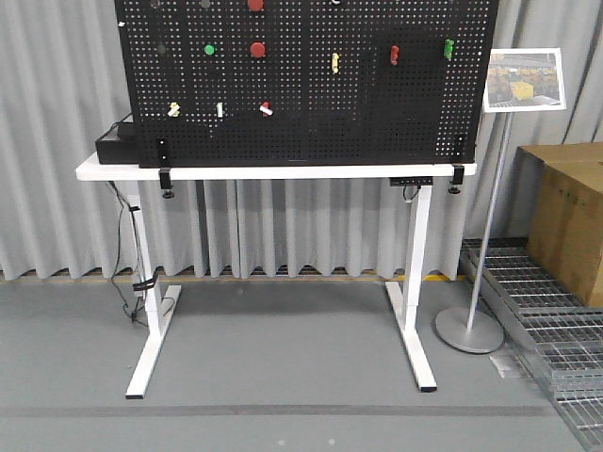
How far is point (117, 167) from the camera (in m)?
1.391
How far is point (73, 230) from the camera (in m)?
2.296
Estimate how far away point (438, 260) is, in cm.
235.0
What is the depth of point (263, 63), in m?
1.255
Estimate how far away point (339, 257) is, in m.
2.358
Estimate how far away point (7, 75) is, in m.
1.948
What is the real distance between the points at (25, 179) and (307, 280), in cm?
139.1
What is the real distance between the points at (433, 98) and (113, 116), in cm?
141.8
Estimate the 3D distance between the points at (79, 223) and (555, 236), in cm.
219.7
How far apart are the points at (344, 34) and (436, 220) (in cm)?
129.0
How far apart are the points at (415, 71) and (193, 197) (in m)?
1.242
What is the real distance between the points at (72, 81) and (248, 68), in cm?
110.0
